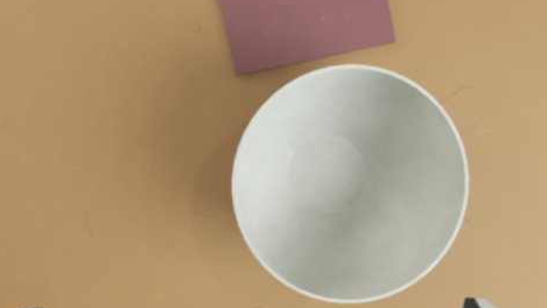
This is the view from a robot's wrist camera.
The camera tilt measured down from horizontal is 84 degrees.
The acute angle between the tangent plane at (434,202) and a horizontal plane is 74 degrees.
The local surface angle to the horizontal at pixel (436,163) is 74 degrees.
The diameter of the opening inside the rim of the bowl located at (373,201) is 84 mm.
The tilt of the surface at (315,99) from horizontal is 53 degrees.
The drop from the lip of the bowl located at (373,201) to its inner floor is 44 mm.
